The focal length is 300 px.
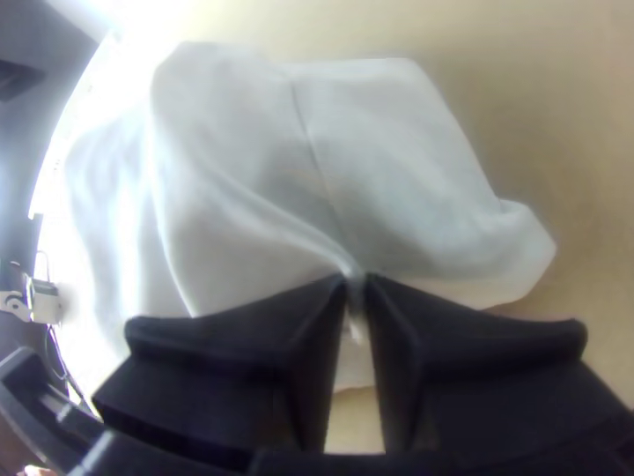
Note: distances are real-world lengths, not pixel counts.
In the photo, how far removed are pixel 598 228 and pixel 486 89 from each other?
4.60 inches

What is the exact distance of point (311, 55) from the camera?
0.227m

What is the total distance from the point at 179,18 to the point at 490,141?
53.0 centimetres

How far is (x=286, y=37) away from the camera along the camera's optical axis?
9.71 inches

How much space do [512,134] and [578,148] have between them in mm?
48

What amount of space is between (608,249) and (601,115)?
3.62 inches

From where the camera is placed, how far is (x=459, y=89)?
0.550ft

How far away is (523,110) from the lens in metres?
0.147

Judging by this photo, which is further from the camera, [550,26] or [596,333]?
[550,26]

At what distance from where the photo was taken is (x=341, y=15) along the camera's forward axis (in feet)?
0.738

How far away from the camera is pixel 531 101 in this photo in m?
0.144

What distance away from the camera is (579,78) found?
0.128m

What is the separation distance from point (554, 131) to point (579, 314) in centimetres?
11.3

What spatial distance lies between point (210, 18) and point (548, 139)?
0.440m

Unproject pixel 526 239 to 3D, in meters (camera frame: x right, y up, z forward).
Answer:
(0.103, -0.003, 0.124)

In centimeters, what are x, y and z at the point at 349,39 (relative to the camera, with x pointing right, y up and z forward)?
(2.3, 16.6, 21.4)

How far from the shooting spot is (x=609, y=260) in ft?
0.365

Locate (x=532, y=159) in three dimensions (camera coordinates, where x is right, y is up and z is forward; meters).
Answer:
(0.126, 0.044, 0.141)

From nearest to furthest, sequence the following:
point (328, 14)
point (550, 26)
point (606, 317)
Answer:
point (606, 317) < point (550, 26) < point (328, 14)

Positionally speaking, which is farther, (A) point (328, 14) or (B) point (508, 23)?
(A) point (328, 14)

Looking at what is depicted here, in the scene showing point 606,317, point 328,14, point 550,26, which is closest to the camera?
point 606,317

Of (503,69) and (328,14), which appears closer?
(503,69)

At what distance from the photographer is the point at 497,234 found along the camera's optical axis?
125 millimetres
